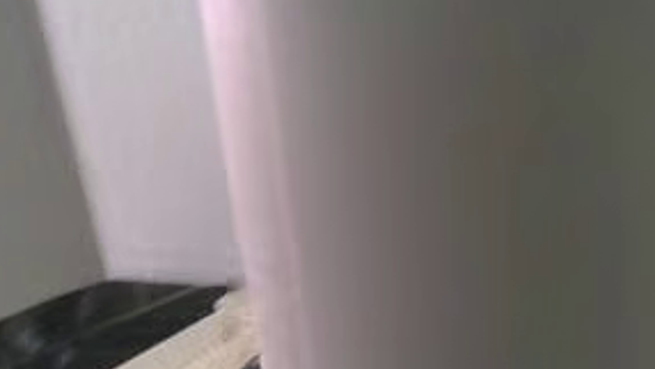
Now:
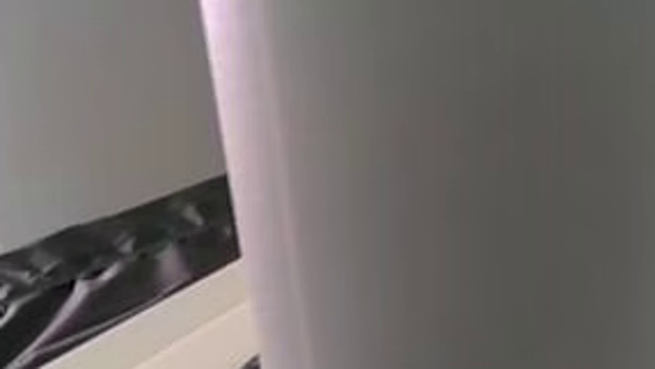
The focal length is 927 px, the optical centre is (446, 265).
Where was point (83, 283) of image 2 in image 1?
out of view
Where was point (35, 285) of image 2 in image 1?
out of view
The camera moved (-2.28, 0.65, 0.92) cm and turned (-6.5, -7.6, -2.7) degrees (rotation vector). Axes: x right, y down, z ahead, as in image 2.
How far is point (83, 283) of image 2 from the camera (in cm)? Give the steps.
Same point in image 1: out of view, so can't triangulate
Depth by eye: about 70.7 cm
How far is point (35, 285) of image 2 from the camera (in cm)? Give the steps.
Same point in image 1: out of view, so can't triangulate
Depth by eye: about 71.3 cm
